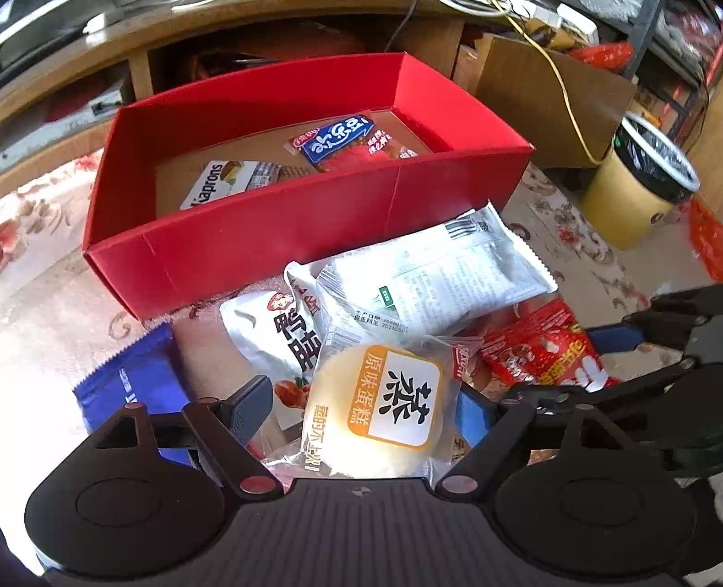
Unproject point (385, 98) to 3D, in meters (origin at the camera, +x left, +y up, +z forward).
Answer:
(-0.025, 0.208, 0.322)

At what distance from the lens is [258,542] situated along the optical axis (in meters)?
0.04

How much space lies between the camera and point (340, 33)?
1.253 ft

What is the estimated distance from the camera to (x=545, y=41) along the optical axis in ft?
1.11

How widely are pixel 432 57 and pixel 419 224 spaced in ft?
1.29

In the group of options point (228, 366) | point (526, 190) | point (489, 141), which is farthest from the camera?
point (526, 190)

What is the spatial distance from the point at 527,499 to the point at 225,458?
0.213ft

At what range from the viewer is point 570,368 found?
0.545ft

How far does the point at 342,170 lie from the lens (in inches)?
6.37

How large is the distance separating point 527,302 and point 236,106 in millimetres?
288

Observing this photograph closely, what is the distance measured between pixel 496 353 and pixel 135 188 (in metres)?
0.27

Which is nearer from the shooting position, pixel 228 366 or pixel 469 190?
pixel 228 366

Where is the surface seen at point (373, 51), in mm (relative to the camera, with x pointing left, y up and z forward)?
(-20, 397, 460)

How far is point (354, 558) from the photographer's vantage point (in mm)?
41

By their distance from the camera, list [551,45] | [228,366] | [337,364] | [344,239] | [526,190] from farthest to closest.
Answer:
[551,45]
[526,190]
[344,239]
[228,366]
[337,364]

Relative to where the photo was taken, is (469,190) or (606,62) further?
(606,62)

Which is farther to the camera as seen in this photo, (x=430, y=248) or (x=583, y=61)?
(x=583, y=61)

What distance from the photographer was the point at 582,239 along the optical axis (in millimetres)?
259

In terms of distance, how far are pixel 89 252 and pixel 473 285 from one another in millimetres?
193

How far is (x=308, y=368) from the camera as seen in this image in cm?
16.4

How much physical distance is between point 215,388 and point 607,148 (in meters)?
0.82

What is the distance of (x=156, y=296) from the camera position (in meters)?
0.17

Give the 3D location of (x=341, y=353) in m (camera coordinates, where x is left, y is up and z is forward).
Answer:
(0.008, -0.022, 0.127)
